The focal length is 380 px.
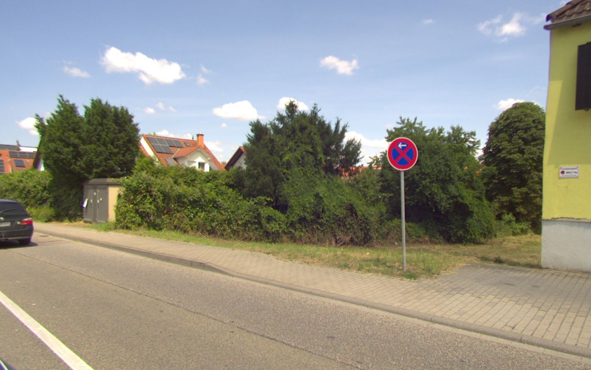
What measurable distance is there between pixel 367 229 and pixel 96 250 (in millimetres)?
14666

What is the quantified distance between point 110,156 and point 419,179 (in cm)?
1829

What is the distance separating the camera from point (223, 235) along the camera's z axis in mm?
18332

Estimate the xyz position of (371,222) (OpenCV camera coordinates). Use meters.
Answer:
(4.44, 2.09, 21.79)

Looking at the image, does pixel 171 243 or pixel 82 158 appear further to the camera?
pixel 82 158

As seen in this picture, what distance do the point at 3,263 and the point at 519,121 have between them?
37660 mm

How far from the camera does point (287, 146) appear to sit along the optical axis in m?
21.2

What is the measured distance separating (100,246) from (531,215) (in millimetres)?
35275

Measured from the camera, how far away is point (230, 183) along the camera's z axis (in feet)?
77.7

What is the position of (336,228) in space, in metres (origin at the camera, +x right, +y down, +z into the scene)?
(2.26, 2.33, 20.87)

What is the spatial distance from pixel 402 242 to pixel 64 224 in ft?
64.4

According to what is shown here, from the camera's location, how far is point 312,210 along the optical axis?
66.2ft

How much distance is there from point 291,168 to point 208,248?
1108 centimetres

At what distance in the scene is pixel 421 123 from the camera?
32.4 metres

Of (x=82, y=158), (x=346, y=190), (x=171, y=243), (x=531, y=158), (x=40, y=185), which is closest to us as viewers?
(x=171, y=243)

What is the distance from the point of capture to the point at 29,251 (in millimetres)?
11387

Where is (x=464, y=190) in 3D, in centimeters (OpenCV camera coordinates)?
(1159, 37, 2544)

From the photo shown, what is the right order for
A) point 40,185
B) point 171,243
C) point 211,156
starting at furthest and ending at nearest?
point 211,156
point 40,185
point 171,243

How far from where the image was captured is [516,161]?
108 feet

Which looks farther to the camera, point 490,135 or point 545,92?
point 490,135

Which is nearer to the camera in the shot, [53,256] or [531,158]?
[53,256]

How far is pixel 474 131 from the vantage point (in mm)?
30720

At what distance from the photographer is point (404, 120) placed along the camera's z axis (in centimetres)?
3121
